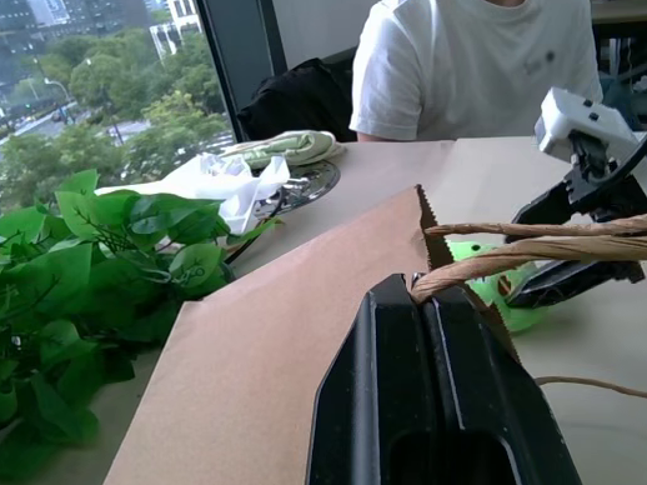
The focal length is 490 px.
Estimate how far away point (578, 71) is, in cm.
88.2
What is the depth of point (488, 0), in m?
0.81
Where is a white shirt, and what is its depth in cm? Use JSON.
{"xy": [452, 64], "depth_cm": 82.5}
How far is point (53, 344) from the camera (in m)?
0.32
